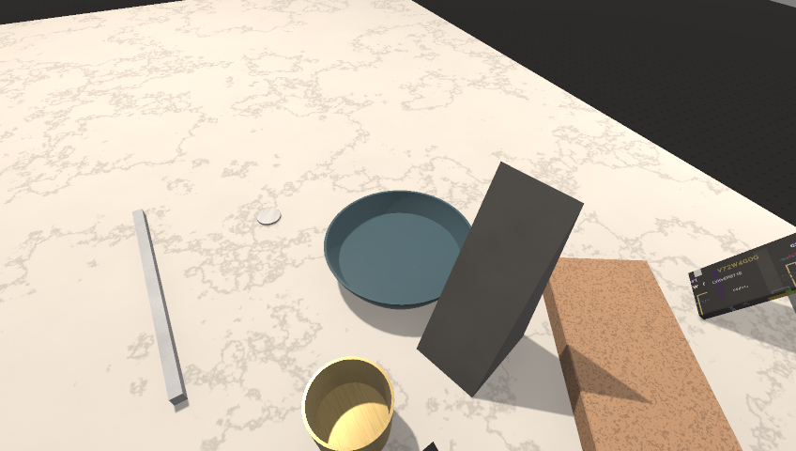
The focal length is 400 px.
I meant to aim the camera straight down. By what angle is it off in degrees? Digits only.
44

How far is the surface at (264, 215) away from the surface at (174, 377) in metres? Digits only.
0.160

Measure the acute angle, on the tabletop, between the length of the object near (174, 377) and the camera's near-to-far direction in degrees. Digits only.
31

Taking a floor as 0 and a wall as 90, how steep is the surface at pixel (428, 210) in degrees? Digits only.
63

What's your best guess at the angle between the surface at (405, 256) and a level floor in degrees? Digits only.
0

